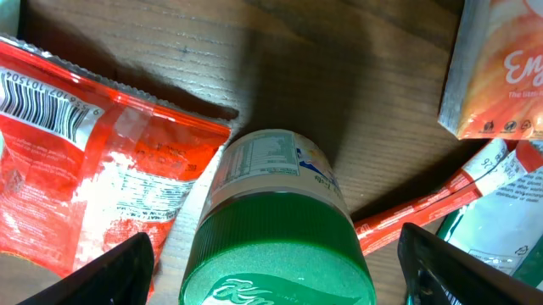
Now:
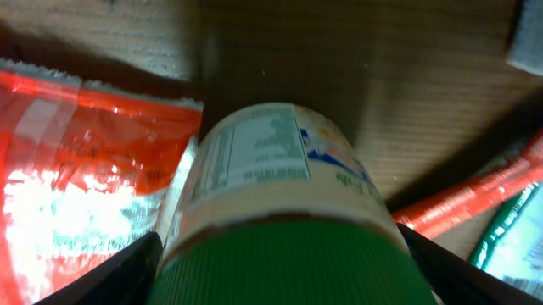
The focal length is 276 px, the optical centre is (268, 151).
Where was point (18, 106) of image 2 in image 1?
[116, 111]
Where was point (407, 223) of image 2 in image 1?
[367, 229]
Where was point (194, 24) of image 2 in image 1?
[235, 72]
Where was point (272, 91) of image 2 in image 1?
[280, 121]
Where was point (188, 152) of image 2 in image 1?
[217, 155]
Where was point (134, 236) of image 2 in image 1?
[168, 212]
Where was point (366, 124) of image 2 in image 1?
[343, 152]
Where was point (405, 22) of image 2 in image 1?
[373, 87]
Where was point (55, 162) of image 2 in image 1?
[134, 150]
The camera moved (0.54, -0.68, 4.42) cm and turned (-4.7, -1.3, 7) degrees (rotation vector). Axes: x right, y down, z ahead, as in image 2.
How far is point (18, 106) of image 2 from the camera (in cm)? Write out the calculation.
Same point in image 1: (116, 111)
Lens distortion: small
With the camera's turn undone = (116, 111) rotated by (4.7, 1.3, -7) degrees = (117, 107)
Shift in x = 117 − 18 = 99 px
Pixels from centre = 117 − 268 = -151 px
Depth = (focal length × move right − pixels from centre × move ahead) / shift = (276 × 0.54 − (-151) × 4.42) / 99 = (149.04 − (-667.42)) / 99 = 816.46 / 99 = 8.2 cm
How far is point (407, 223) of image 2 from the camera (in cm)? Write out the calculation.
Same point in image 1: (367, 229)
Lens distortion: small
With the camera's turn undone = (367, 229) rotated by (4.7, 1.3, -7) degrees = (380, 193)
Shift in y = 193 − 223 = -30 px
Pixels from centre = 193 − 151 = 42 px
Depth = (focal length × move down − pixels from centre × move ahead) / shift = (276 × (-0.68) − 42 × 4.42) / (-30) = (-187.68 − 185.64) / (-30) = -373.32 / (-30) = 12.4 cm
